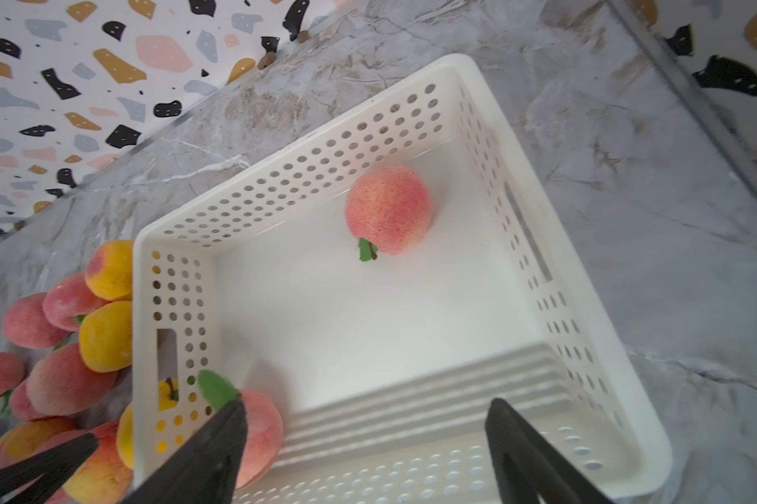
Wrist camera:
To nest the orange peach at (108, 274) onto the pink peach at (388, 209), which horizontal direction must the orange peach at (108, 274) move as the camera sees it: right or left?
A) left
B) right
B

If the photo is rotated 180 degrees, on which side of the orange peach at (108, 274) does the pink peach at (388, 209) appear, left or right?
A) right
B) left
B

